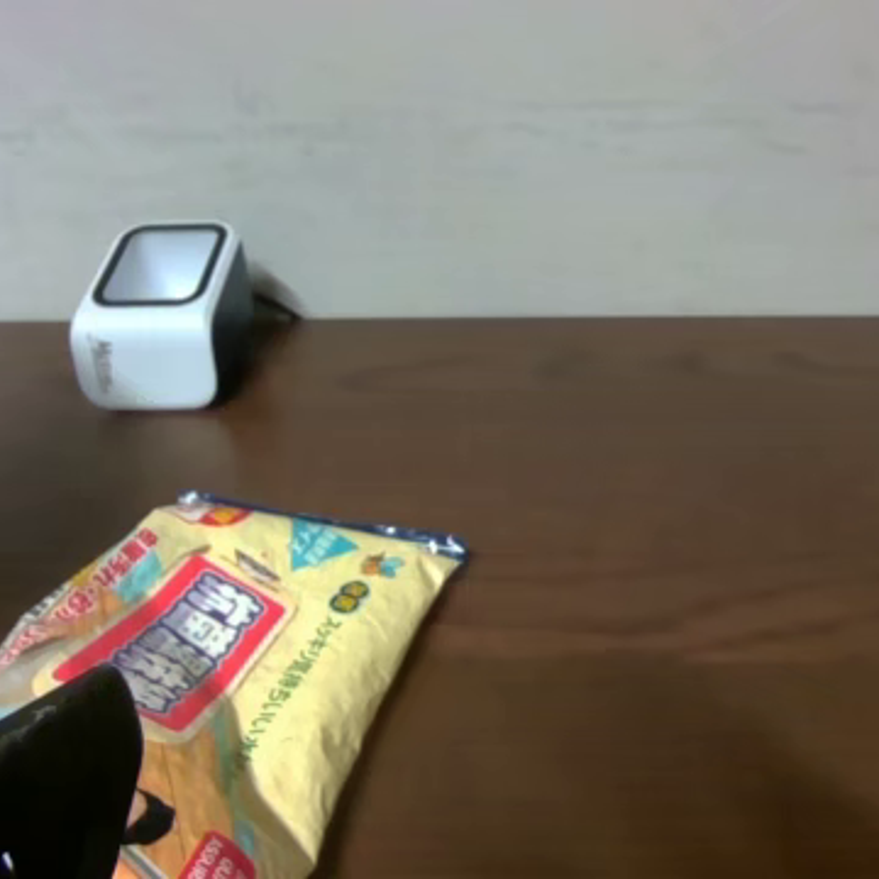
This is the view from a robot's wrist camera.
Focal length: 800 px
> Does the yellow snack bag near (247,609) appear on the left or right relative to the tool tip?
Left
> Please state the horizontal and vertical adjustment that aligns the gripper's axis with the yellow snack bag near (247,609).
Left by 4.0 in; down by 4.2 in
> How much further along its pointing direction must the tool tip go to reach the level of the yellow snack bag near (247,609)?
6.5 in
